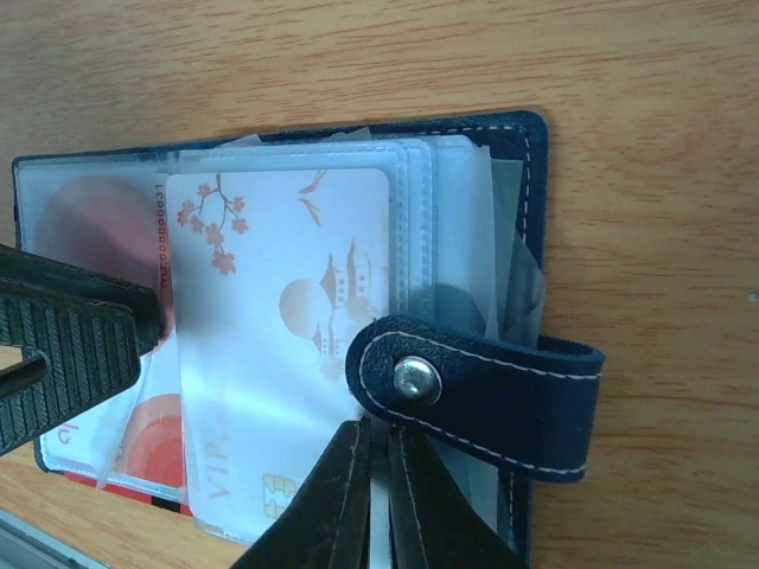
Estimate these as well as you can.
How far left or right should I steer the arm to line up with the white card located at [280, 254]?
left 2.1 centimeters

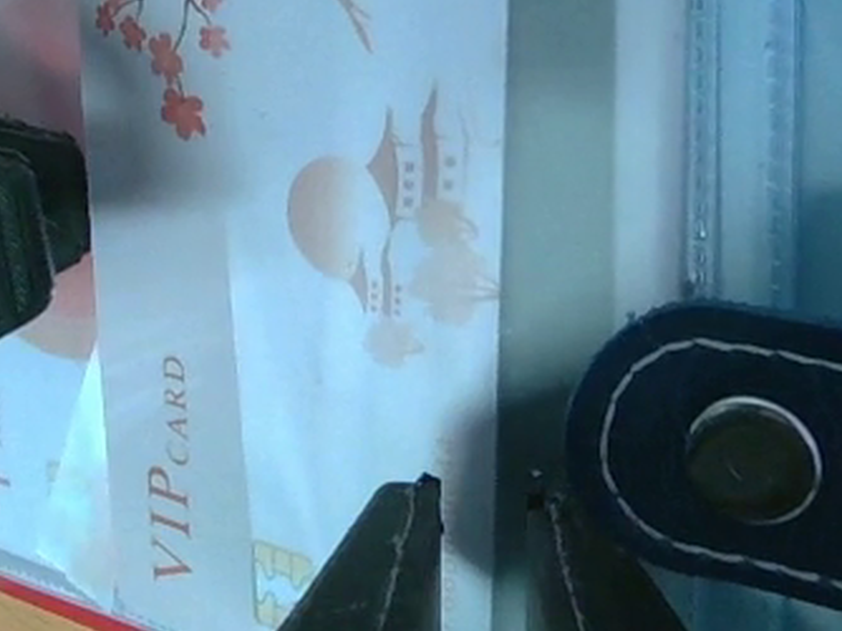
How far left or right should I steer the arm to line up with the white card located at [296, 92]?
left 1.9 centimeters

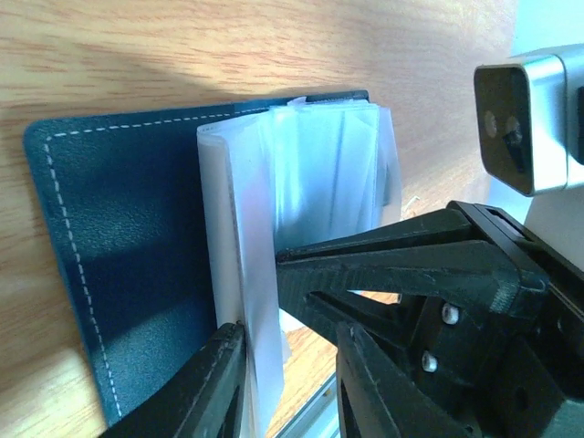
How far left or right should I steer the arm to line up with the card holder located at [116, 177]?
left 4.6 centimeters

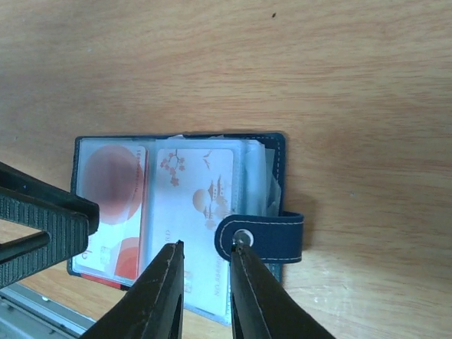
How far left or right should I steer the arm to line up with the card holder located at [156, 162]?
left 3.1 centimeters

